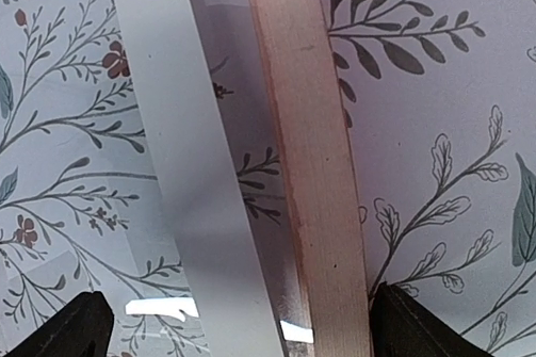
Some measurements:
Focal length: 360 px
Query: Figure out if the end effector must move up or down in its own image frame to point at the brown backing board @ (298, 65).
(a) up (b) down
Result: (a) up
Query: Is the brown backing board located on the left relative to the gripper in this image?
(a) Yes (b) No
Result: (b) No
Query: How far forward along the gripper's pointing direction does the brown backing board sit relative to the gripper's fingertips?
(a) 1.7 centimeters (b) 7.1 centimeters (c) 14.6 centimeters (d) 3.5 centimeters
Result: (d) 3.5 centimeters
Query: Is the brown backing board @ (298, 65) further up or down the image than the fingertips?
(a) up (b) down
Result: (a) up
